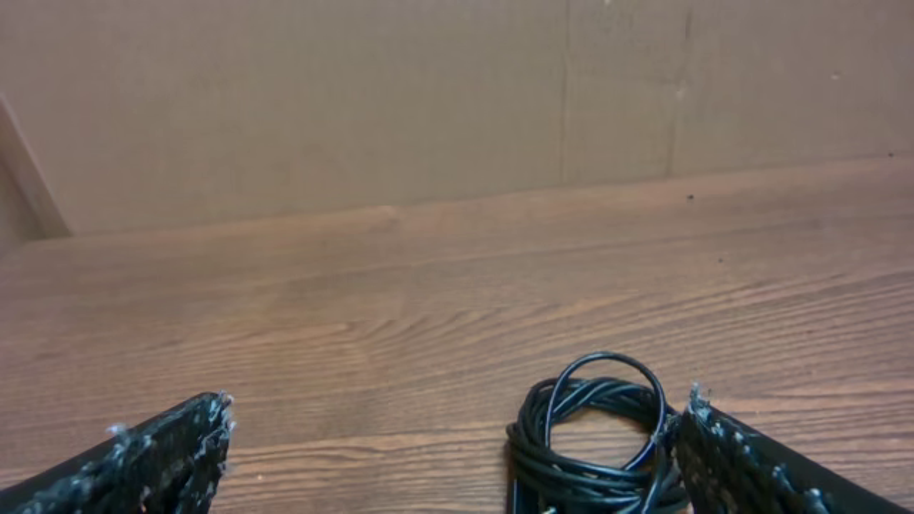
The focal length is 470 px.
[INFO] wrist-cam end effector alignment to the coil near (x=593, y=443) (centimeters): right: 8.3 / down: 15.3
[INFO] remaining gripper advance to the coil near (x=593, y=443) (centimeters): 13.2
